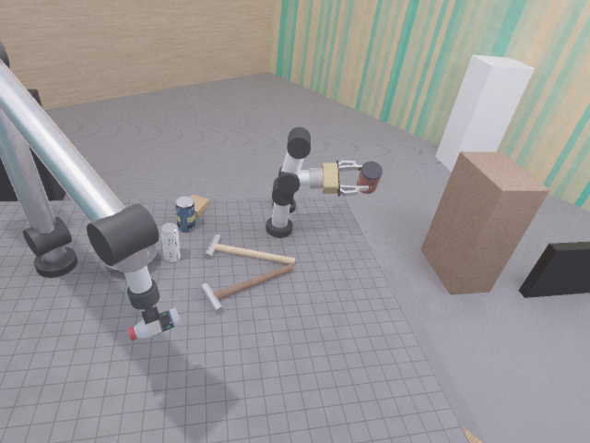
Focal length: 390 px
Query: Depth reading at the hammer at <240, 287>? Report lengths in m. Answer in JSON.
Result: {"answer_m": 1.246}
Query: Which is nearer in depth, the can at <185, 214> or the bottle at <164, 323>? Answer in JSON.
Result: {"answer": "bottle"}
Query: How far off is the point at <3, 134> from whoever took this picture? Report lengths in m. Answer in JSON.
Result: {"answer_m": 0.988}
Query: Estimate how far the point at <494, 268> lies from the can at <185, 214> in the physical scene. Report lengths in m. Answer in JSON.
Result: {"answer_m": 1.836}
